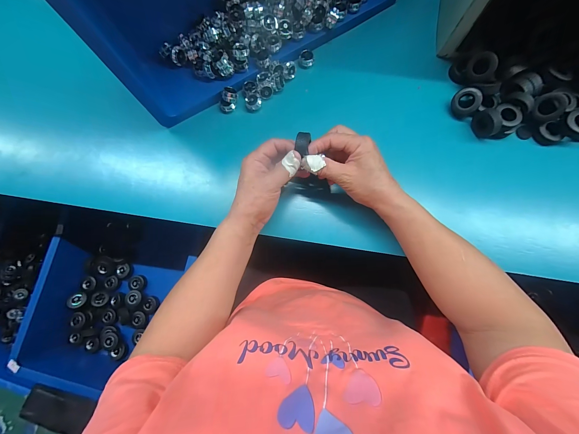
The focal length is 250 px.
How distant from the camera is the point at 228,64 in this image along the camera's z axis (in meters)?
0.38

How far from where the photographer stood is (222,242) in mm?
304

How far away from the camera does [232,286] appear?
1.059ft

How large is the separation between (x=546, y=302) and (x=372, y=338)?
0.61 meters

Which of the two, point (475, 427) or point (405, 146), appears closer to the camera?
point (475, 427)

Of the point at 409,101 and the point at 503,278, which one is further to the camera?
the point at 409,101

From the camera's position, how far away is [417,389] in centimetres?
19.3

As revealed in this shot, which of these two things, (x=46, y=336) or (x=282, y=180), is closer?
(x=282, y=180)

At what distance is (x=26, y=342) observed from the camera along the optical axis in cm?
51.0

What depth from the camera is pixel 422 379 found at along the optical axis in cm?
20.3

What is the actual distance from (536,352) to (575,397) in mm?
36

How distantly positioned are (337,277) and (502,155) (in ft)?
1.23

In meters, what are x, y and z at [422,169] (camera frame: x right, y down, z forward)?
(0.206, -0.073, 0.383)

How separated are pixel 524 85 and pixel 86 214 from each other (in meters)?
0.84

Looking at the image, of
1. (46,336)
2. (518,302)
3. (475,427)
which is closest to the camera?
(475,427)

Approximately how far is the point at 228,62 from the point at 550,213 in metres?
0.52

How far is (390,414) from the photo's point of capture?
17.2 centimetres

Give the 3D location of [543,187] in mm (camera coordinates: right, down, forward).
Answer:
(378, -44, 370)

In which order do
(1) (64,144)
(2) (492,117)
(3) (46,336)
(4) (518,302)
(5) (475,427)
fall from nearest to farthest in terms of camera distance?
(5) (475,427)
(4) (518,302)
(2) (492,117)
(1) (64,144)
(3) (46,336)

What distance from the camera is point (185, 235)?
611mm

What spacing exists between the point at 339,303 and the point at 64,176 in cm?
45.1

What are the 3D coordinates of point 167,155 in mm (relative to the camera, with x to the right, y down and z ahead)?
(-188, -95, 384)

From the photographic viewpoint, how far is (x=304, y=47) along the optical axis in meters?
0.40
